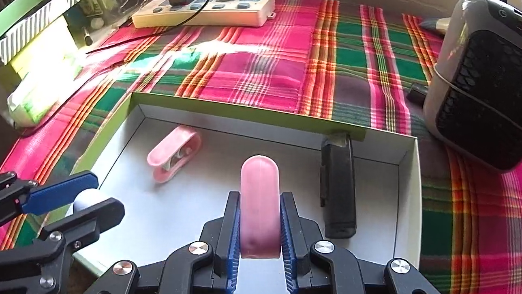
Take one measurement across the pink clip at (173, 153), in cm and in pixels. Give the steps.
Real size ≈ 2.6 cm
Endpoints: (161, 140), (184, 164)
Size in the image = sqrt((184 - 161)^2 + (164 - 140)^2) = 33 px
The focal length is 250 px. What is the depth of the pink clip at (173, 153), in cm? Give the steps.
Distance = focal length * real size / size in the image = 250 * 2.6 / 33 = 19.7 cm
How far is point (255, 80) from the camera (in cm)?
25.3
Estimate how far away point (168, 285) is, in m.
0.06
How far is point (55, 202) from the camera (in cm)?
11.8
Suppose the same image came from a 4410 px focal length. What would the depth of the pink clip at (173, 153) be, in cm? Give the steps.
Distance = focal length * real size / size in the image = 4410 * 2.6 / 33 = 347.5 cm
